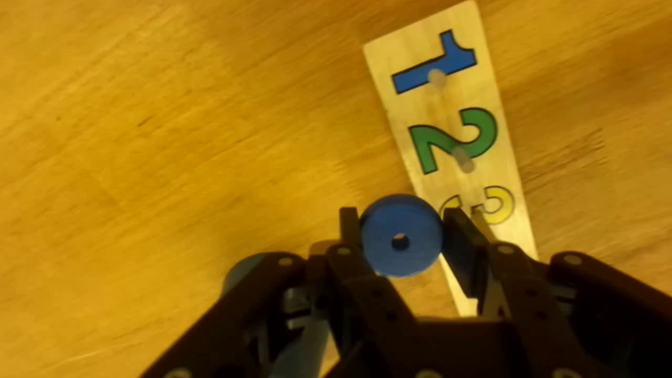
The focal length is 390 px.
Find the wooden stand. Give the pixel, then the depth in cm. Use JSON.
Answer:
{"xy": [447, 121], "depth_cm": 20.2}

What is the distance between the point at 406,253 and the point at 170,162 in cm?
14.3

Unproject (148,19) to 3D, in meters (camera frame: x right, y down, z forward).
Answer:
(-0.092, -0.084, 0.189)

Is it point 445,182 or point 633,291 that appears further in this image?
point 445,182

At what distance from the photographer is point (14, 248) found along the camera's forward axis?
9.98 inches

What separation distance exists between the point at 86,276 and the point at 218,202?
11.4 cm

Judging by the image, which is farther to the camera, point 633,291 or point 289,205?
point 289,205

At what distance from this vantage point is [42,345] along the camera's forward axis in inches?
11.48

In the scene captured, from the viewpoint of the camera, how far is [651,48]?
7.23 inches

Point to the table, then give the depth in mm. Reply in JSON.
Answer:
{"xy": [184, 183], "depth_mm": 227}

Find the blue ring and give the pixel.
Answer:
(401, 222)

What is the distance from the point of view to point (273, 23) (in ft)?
0.615

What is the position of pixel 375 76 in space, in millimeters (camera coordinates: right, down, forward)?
(19, -57, 193)

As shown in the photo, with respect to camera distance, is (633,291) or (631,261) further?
(631,261)

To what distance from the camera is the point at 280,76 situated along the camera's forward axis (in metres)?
0.198

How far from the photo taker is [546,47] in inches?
7.32

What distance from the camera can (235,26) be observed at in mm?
189

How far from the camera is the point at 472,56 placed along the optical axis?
0.615 feet

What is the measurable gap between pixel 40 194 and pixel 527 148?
0.939 ft

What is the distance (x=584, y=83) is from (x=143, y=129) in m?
0.233
